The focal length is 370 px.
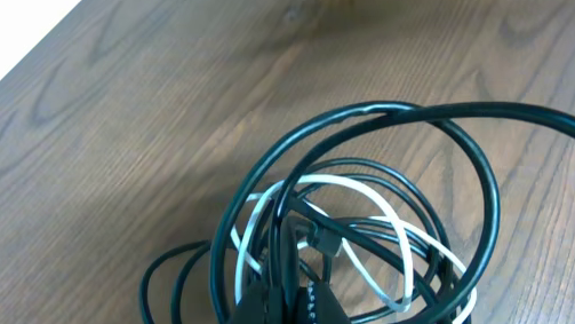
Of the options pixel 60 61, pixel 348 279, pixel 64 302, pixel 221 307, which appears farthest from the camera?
pixel 60 61

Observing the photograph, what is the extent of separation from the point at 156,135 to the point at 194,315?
0.20 m

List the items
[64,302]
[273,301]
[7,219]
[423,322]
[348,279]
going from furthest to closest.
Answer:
[7,219] > [64,302] > [348,279] > [423,322] > [273,301]

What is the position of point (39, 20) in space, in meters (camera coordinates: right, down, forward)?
(-0.334, -0.191, 0.504)

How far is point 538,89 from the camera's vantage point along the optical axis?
0.35 metres

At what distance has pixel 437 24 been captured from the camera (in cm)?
41.1

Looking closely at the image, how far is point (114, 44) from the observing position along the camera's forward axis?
1.590ft

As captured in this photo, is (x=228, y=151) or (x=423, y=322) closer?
(x=423, y=322)

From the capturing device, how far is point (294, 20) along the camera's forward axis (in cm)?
45.0

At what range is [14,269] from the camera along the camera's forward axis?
35.8 cm

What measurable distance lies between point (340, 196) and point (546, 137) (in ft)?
0.64

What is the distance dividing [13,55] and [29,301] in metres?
0.33

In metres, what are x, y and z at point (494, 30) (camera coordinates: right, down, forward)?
(0.221, -0.140, 0.394)

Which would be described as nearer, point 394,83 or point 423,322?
point 423,322

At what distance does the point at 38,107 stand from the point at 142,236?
0.24 metres

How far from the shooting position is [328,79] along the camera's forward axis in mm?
401

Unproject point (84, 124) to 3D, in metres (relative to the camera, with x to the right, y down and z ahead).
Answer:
(-0.235, -0.043, 0.430)

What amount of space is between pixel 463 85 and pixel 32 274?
45.9cm

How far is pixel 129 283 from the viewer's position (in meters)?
0.33

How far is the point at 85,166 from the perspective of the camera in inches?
15.81

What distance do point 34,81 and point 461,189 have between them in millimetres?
516

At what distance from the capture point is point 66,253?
1.170ft
